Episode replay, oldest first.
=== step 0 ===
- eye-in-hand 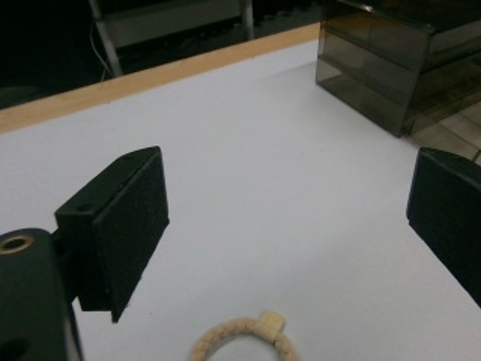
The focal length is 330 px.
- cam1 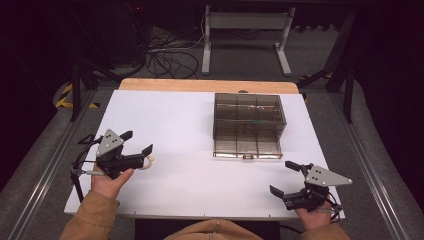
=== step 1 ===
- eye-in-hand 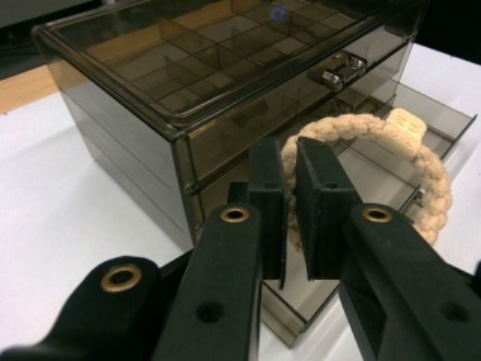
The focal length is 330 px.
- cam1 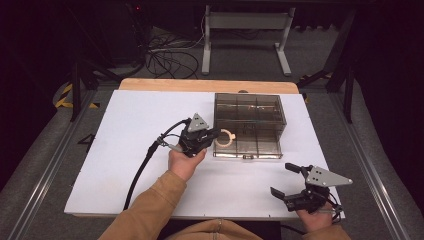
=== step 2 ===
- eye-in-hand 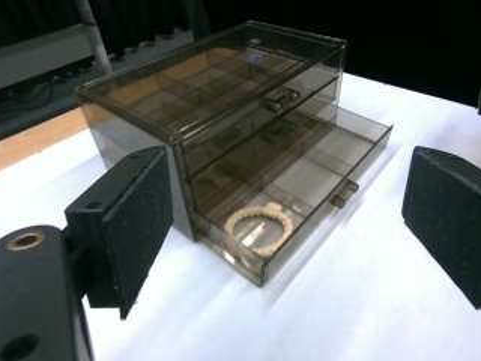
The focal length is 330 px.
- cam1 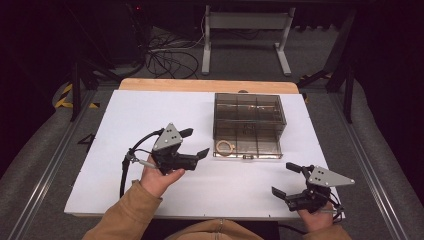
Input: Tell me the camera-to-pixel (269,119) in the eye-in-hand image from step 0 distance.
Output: It's about 35.6 cm away.
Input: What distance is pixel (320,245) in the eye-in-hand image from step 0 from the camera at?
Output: 23.6 cm, roughly.
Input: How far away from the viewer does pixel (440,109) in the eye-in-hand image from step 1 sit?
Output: That's 26.0 cm.
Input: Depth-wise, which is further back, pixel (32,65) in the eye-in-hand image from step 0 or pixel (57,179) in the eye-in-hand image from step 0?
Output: It's pixel (32,65) in the eye-in-hand image from step 0.
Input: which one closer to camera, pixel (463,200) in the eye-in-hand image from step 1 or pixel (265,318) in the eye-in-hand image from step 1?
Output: That would be pixel (265,318) in the eye-in-hand image from step 1.
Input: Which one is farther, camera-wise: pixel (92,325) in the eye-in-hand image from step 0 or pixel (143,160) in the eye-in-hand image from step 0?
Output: pixel (92,325) in the eye-in-hand image from step 0
